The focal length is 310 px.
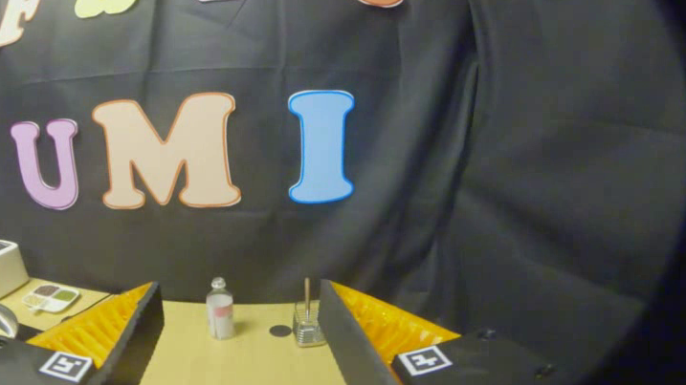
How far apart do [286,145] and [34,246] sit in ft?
2.82

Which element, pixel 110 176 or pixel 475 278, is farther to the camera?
pixel 475 278

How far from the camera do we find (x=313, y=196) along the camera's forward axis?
750 millimetres

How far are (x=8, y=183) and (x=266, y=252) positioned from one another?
0.84m

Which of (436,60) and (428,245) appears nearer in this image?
(436,60)

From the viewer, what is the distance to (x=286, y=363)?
22.25 inches

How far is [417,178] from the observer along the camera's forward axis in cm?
81.0

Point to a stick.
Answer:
(307,295)

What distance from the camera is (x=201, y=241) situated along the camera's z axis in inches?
27.83

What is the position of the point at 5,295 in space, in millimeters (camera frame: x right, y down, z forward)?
(-908, 417, 427)

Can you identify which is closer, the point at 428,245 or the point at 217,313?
the point at 217,313

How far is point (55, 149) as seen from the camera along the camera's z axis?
53.9 cm

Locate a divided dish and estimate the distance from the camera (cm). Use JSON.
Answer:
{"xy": [52, 298], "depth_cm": 52.5}

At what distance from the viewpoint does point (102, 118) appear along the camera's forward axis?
562mm

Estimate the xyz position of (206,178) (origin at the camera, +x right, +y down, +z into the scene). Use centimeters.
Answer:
(-32.1, -3.5, 67.2)

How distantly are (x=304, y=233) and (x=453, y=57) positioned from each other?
0.66m

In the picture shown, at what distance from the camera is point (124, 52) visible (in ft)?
1.80

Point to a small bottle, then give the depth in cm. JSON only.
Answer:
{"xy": [220, 310], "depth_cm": 58.7}

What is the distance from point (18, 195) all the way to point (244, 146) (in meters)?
0.74

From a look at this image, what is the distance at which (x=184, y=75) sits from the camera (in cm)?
60.7
